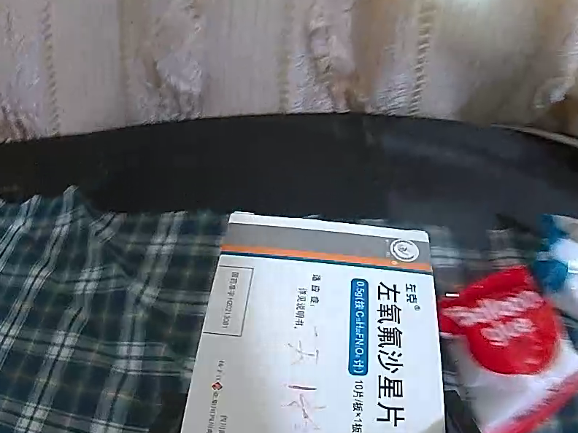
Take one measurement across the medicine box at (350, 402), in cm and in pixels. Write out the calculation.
Actual size ≈ 6.2 cm
Edges: (189, 387), (444, 412)
Size in pixels = √((444 - 189)² + (412 - 387)²) = 256 px
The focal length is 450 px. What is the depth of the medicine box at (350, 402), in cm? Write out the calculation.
Distance = focal length · actual size / size in pixels = 450 · 6.2 / 256 = 10.9 cm
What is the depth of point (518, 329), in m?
0.180
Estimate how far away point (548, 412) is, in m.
0.162
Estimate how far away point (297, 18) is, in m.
0.260
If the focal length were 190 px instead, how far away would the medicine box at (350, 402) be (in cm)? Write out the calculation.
Distance = focal length · actual size / size in pixels = 190 · 6.2 / 256 = 4.6 cm
